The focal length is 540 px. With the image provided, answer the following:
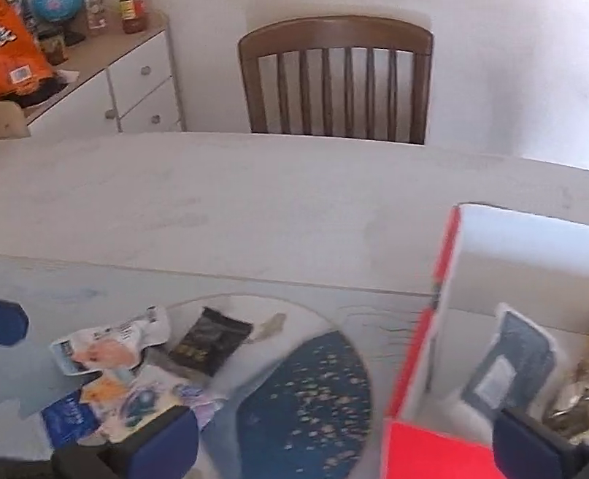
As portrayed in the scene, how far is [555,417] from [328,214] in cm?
35.9

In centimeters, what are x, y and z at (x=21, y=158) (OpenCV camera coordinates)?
(-47.0, -14.6, 84.1)

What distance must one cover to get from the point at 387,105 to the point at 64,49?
32.42 inches

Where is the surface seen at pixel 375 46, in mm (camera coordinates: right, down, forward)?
(184, -464, 1229)

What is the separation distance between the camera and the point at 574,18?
1101 mm

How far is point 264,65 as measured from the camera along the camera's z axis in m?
1.298

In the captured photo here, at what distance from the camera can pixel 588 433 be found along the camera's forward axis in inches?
11.62

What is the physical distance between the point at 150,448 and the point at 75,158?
0.781 m

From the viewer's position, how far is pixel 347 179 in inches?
26.32

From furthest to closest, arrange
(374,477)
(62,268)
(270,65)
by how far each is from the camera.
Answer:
(270,65)
(62,268)
(374,477)

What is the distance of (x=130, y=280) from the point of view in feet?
1.804

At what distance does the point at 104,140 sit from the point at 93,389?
0.531m

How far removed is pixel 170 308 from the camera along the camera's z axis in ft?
1.672

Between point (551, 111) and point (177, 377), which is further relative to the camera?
point (551, 111)

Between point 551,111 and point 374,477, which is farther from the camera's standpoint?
point 551,111

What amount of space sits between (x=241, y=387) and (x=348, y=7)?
3.600 feet

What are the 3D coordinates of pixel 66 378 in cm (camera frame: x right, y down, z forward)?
(-20.8, 12.0, 44.7)

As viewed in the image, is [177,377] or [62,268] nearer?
[177,377]

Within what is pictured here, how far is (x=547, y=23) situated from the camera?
1132 millimetres

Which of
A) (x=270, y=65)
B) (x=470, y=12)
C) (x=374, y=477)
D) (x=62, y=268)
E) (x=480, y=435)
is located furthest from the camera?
(x=270, y=65)

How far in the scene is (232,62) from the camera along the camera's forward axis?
142.3 cm

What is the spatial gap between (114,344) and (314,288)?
194 mm

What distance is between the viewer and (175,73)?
1.479m
